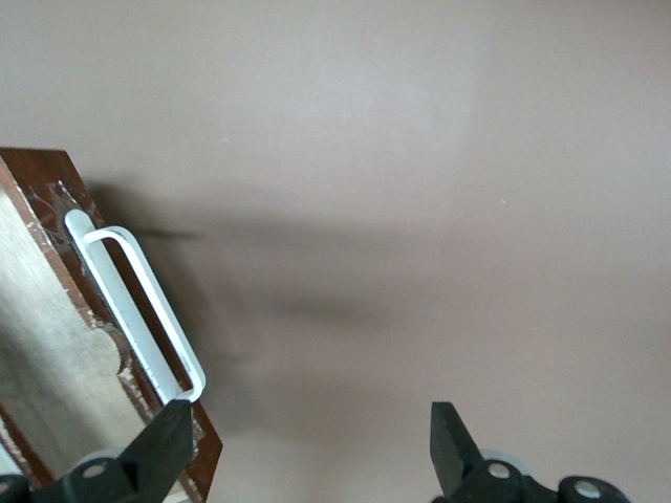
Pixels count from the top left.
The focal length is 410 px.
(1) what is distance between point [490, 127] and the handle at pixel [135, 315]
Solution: 424 mm
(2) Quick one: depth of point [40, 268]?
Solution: 355 mm
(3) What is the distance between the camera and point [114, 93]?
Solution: 453 mm
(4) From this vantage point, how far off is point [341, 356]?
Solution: 551 mm
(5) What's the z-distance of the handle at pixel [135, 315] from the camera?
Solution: 355 mm
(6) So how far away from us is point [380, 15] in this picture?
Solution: 439 mm
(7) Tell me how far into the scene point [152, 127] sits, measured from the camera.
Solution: 463 mm
